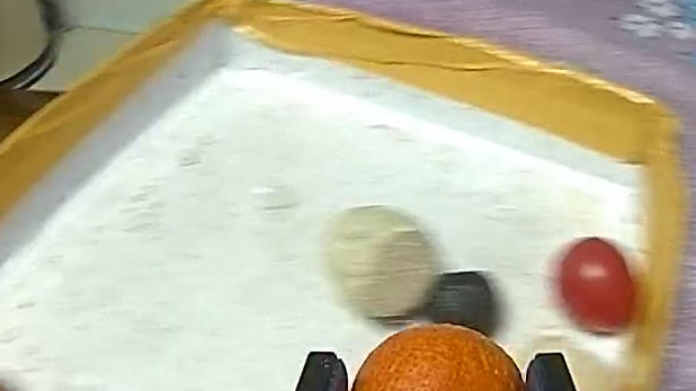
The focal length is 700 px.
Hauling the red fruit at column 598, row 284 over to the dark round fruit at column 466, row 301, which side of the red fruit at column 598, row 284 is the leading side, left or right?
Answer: left
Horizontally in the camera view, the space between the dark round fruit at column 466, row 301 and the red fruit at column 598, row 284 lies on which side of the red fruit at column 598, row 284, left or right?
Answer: left
